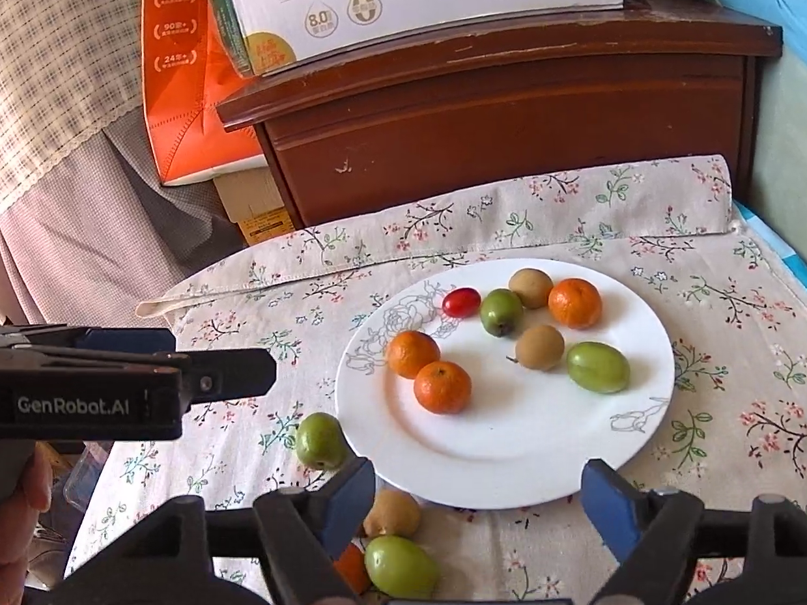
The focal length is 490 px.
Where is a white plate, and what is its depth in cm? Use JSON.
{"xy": [529, 437], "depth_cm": 25.6}
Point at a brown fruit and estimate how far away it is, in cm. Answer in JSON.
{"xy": [392, 513], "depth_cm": 21.6}
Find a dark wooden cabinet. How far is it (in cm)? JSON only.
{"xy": [509, 131], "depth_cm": 37.6}
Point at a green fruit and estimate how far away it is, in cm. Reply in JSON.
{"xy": [320, 440], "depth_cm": 25.5}
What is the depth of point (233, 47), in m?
0.36
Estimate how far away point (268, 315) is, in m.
0.39
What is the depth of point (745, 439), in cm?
23.2
